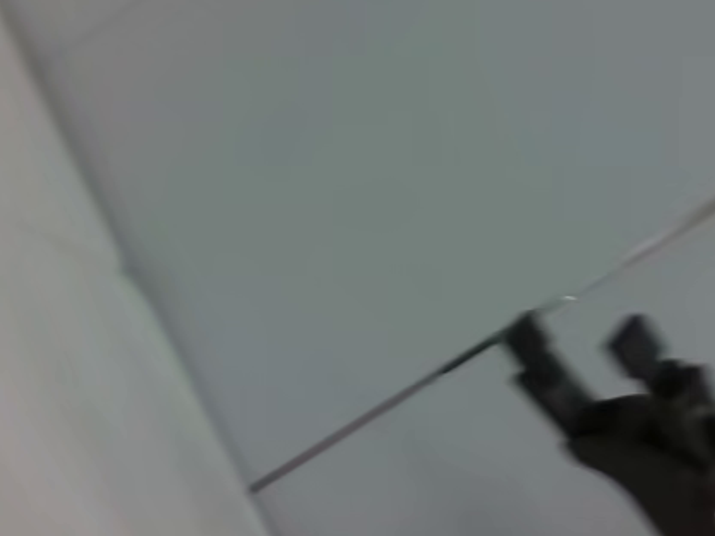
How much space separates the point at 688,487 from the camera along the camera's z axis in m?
0.507

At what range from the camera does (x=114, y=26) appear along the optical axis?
0.846 meters

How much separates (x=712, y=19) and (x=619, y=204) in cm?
14.7

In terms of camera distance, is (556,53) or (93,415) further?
(556,53)

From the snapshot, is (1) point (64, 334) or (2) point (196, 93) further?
(2) point (196, 93)

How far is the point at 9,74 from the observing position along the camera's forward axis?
2.483 ft

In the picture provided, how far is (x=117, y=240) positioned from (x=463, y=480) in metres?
0.307

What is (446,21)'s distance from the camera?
2.587ft

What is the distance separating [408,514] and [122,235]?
11.95 inches

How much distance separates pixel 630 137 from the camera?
746 millimetres

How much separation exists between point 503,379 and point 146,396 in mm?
251

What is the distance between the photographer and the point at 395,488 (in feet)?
2.413

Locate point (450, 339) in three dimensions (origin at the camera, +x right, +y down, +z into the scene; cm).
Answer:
(6.6, 5.1, 74.6)

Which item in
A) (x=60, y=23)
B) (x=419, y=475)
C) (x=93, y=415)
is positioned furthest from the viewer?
(x=60, y=23)

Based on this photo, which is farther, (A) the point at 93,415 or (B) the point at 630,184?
(B) the point at 630,184

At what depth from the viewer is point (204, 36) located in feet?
2.717

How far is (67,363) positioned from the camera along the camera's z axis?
1.776ft

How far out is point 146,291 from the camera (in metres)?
0.773

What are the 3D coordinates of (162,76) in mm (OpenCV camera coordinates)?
(-156, -154, 830)

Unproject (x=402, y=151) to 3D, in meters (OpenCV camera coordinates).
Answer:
(0.033, -0.087, 0.778)

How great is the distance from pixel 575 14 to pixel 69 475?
0.500m

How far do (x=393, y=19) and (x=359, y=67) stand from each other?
0.148 feet

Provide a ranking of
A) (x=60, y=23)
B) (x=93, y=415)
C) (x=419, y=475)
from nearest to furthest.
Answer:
(x=93, y=415) → (x=419, y=475) → (x=60, y=23)
